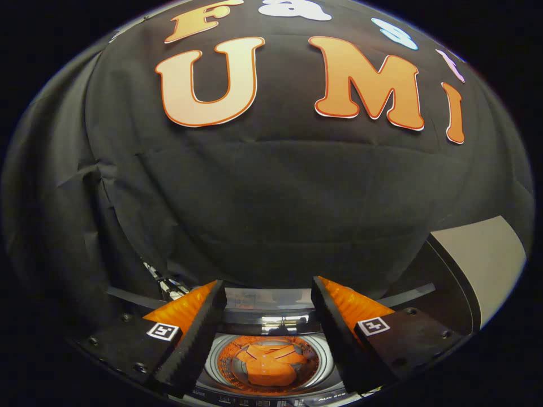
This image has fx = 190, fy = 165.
* **far object the spot at <171, 232> vs the thin metal fitting seen at <165, 285>:** the thin metal fitting seen at <165, 285>
* **farther one between the spot at <209, 288> and the spot at <373, 126>:** the spot at <373, 126>
* **farther from camera (the spot at <233, 100> vs the spot at <335, 341>):** the spot at <233, 100>
* **the spot at <282, 187> range from camera:** 50cm
